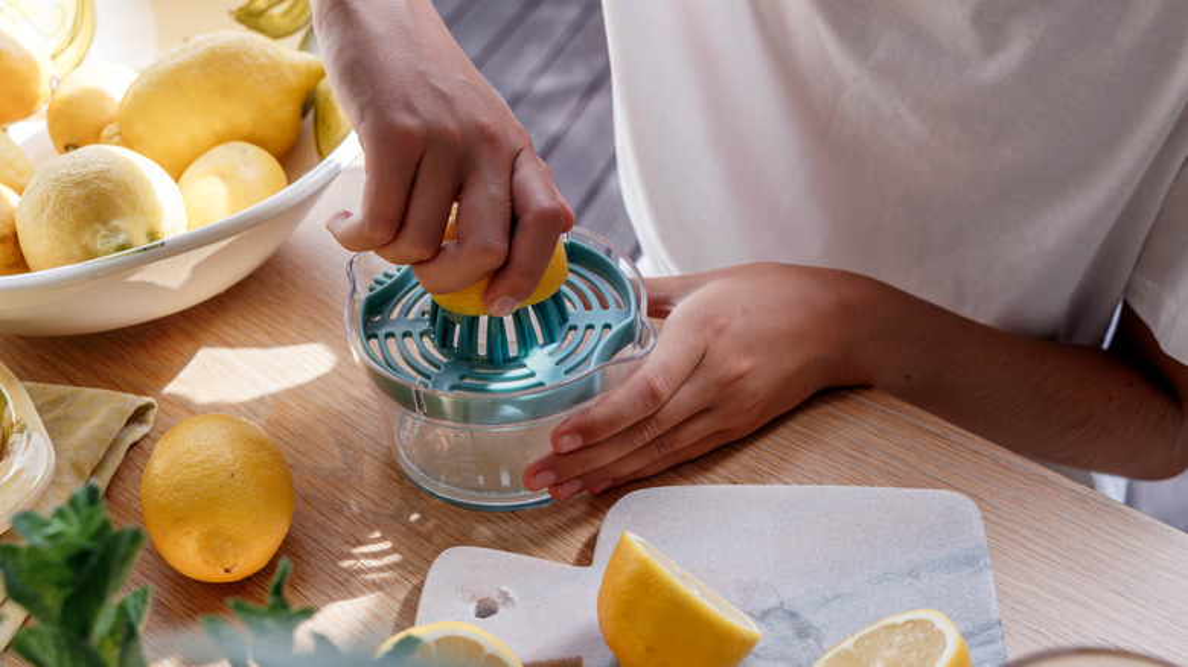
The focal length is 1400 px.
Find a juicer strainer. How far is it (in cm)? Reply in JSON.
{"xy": [492, 369], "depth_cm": 58.1}
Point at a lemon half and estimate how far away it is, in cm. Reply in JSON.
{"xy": [480, 287], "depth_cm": 56.0}
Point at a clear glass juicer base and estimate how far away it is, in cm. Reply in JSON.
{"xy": [483, 443], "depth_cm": 59.1}
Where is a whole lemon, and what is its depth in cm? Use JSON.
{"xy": [218, 98], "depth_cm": 64.9}
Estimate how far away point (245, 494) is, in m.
0.55
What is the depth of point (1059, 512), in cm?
58.1
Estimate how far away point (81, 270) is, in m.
0.57
